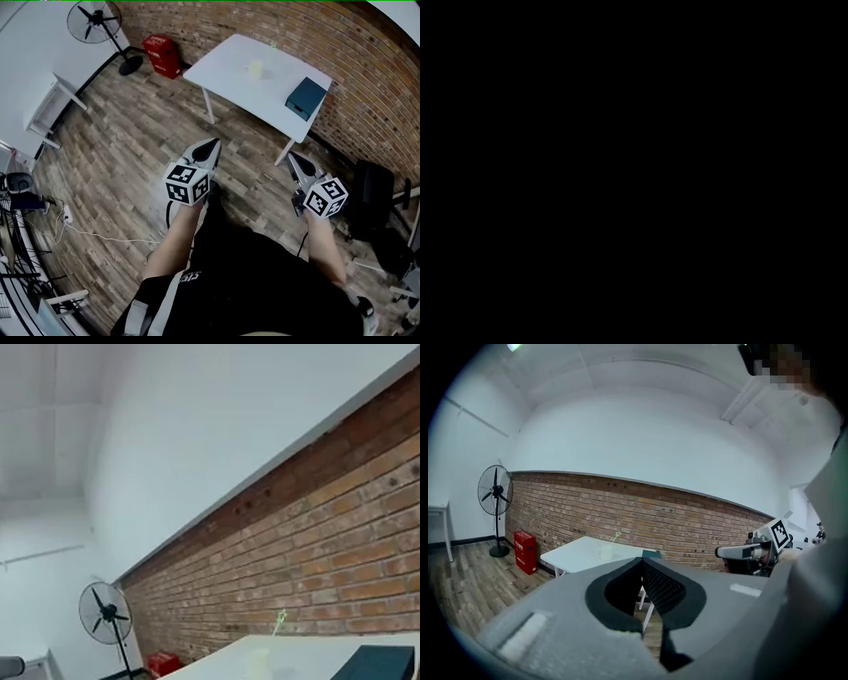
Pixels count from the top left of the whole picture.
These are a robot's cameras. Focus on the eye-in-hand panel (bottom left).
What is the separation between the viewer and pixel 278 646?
0.84m

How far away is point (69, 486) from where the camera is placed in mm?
2981

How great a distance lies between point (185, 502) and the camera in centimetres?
123.0

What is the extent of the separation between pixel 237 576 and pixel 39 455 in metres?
2.69

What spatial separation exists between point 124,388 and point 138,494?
2.853ft

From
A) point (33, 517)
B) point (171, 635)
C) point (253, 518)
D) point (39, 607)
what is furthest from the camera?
point (33, 517)

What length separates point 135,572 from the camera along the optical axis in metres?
2.28

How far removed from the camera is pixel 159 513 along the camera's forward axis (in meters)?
1.45

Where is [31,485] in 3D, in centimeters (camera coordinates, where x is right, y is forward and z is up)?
(-249.5, 247.3, 58.7)

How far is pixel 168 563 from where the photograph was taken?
5.667 feet

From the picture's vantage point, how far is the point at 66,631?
209.7 cm

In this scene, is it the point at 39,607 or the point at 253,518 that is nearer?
the point at 253,518

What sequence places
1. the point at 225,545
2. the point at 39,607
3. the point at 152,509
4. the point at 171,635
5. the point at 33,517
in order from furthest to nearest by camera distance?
the point at 33,517, the point at 39,607, the point at 171,635, the point at 152,509, the point at 225,545

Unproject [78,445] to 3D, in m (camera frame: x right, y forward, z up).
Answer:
(-1.573, 2.442, 0.954)

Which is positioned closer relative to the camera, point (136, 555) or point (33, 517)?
point (136, 555)

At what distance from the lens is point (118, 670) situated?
2.26 meters

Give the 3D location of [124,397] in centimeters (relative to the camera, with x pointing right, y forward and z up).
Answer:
(-59.2, 162.1, 95.5)

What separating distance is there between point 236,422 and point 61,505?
3114mm

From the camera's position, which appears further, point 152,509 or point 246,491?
point 152,509

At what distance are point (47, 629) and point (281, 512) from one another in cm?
300.8

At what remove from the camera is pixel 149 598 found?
205.3 centimetres

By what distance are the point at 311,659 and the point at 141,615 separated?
2191 mm

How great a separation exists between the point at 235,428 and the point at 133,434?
0.96 meters
